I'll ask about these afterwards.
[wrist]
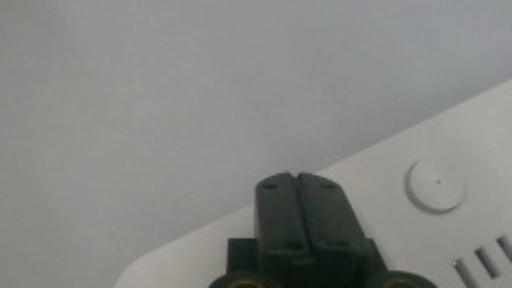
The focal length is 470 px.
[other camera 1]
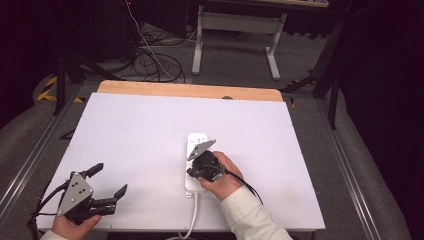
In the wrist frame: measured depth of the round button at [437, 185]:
11.5 cm
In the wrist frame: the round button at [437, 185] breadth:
1.4 cm
